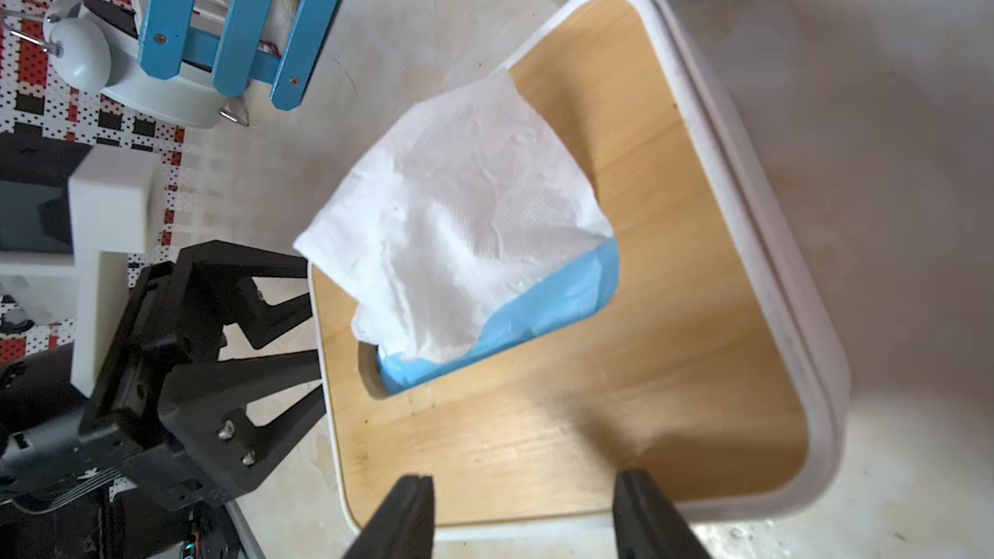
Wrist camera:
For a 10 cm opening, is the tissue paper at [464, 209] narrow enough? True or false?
True.

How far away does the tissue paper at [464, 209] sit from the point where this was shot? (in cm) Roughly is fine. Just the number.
11

